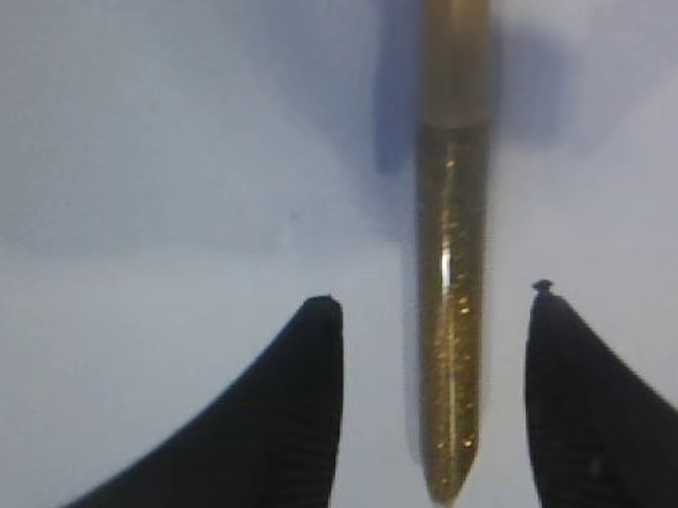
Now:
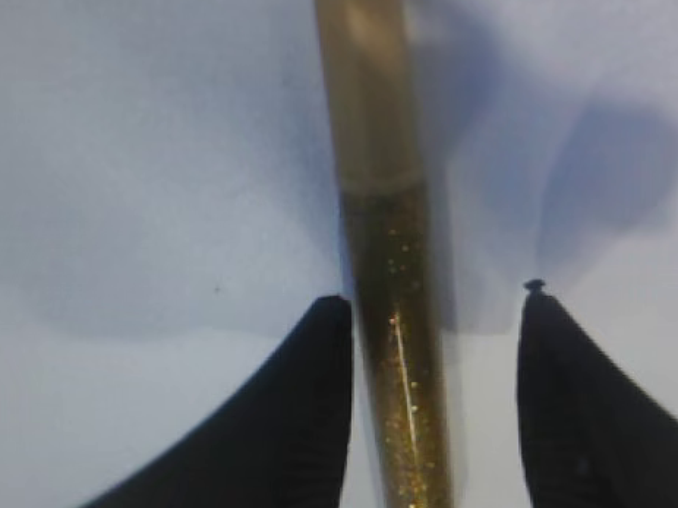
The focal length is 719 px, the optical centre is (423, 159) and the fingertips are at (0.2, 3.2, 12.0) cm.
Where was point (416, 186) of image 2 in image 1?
[482, 124]
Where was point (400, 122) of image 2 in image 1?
[477, 69]
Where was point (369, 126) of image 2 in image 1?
[452, 71]
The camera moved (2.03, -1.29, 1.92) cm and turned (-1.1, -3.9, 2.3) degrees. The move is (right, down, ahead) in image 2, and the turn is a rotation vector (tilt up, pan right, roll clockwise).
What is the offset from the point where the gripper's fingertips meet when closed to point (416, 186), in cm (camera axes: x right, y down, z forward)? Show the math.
Same point in image 1: (482, 124)
Lens distortion: small
Corrected for the turn = (482, 124) rotated by (1.1, 3.9, -2.3) degrees = (530, 106)
Parallax in x = 530 − 416 = 114 px
Pixels from centre = 530 − 423 = 107 px
Depth = (focal length × move right − pixels from centre × move ahead) ÷ parallax = (719 × 2.03 − 107 × 1.92) ÷ 114 = (1459.57 − 205.44) ÷ 114 = 1254.13 ÷ 114 = 11.0 cm
Right of the camera = (x − centre x) × depth ÷ focal length = (416 − 423) × 11.0 ÷ 719 = -0.1 cm
Down from the camera = (y − centre y) × depth ÷ focal length = (186 − 159) × 11.0 ÷ 719 = 0.4 cm
Offset = (right, down, depth) − fingertips = (-0.1, 0.4, 11.0) − (0.2, 3.2, 12.0) = (-0.3, -2.8, -1.0) cm
If I closed now, would that point be between the fingertips? no
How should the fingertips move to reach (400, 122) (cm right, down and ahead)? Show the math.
Same point in image 1: (477, 69)
Lens distortion: small
Corrected for the turn = (477, 69) rotated by (1.1, 3.9, -2.3) degrees = (523, 51)
Parallax in x = 523 − 400 = 123 px
Pixels from centre = 523 − 423 = 100 px
Depth = (focal length × move right − pixels from centre × move ahead) ÷ parallax = (719 × 2.03 − 100 × 1.92) ÷ 123 = (1459.57 − 192) ÷ 123 = 1267.57 ÷ 123 = 10.3 cm
Right of the camera = (x − centre x) × depth ÷ focal length = (400 − 423) × 10.3 ÷ 719 = -0.3 cm
Down from the camera = (y − centre y) × depth ÷ focal length = (122 − 159) × 10.3 ÷ 719 = -0.5 cm
Offset = (right, down, depth) − fingertips = (-0.3, -0.5, 10.3) − (0.2, 3.2, 12.0) = (-0.5, -3.7, -1.7) cm
If I closed now, would that point be between the fingertips? no
